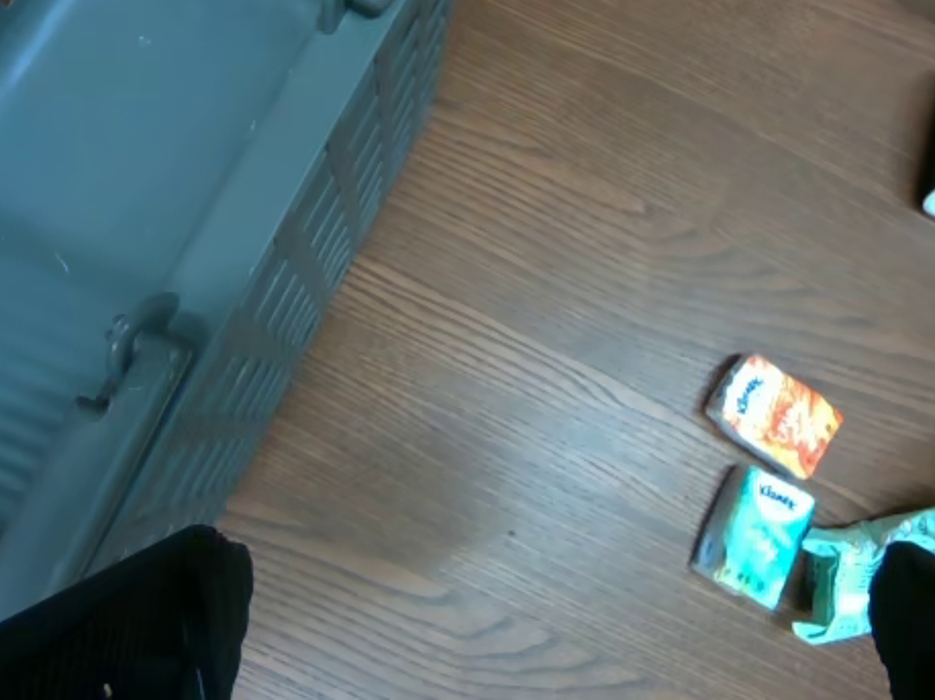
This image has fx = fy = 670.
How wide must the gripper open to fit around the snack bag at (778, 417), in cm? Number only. 5.4
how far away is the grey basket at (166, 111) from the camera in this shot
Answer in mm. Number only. 394
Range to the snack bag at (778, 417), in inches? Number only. 16.6
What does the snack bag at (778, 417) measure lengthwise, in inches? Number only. 3.1
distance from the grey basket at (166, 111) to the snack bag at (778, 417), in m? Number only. 0.420
